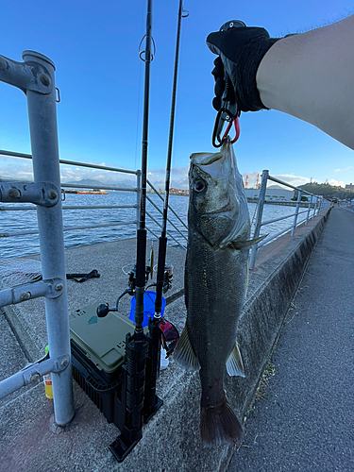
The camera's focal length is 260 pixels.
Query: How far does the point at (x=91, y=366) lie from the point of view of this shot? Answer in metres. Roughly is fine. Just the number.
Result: 0.79
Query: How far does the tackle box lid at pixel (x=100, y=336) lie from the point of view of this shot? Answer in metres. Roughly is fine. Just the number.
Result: 0.85
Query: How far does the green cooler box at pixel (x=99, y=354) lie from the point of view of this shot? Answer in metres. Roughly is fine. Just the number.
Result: 0.78
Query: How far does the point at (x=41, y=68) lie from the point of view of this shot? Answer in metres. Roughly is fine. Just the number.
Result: 0.57
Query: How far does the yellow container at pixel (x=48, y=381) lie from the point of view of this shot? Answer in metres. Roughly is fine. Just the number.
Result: 0.79
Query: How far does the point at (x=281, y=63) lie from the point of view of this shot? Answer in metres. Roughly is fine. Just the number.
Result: 0.51
